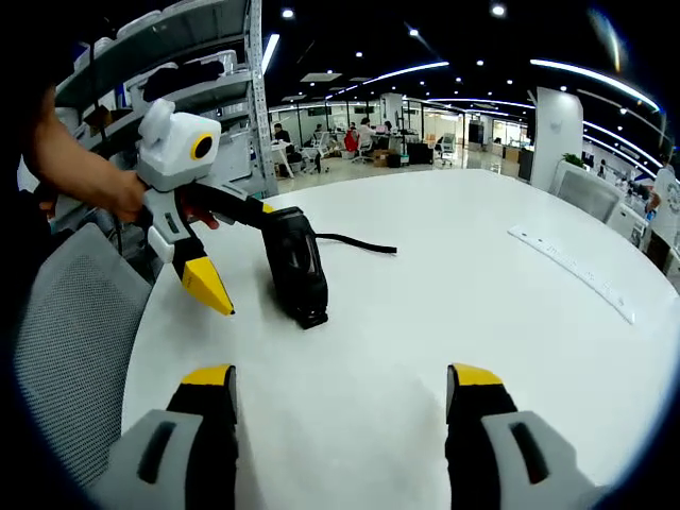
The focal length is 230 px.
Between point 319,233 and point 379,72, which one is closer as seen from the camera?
point 319,233

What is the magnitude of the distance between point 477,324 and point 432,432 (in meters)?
0.109

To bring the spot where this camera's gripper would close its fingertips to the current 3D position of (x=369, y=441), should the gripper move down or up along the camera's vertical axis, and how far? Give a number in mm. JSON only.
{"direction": "down", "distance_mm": 50}

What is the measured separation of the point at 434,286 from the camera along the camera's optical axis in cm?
22.5

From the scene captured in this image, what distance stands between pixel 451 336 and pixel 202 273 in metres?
0.202

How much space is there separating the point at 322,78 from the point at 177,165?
227.36 inches

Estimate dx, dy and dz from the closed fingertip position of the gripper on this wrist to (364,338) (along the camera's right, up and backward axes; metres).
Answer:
(0.013, -0.001, -0.053)

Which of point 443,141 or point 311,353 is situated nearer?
point 311,353

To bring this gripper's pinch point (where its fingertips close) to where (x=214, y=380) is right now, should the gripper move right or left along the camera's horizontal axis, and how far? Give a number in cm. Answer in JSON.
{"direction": "left", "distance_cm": 6.7}

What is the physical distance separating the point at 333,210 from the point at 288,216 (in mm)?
241

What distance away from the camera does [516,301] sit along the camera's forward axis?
18.8 centimetres

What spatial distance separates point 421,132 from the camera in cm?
494.5

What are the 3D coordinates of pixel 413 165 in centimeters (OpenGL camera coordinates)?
(149.2, 210.1, -434.0)

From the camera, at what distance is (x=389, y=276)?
0.803 ft

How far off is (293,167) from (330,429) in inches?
181.52

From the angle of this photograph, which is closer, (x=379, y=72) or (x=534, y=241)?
(x=534, y=241)

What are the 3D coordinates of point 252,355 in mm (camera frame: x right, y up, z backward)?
(-78, -79, -169)

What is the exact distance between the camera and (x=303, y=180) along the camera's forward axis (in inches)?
149.77

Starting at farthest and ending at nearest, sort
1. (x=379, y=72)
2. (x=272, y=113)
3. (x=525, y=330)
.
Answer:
(x=272, y=113) → (x=379, y=72) → (x=525, y=330)

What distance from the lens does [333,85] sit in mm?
4591

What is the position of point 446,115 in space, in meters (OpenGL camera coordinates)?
(2.952, 4.262, -4.954)

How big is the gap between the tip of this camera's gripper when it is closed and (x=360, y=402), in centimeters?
3.5

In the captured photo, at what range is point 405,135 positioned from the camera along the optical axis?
4.313m

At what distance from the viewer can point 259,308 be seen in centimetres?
21.7

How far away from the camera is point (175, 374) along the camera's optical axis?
0.144 m

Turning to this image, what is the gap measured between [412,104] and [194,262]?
6.779 meters

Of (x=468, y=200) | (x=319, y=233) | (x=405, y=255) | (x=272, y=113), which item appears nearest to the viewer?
(x=405, y=255)
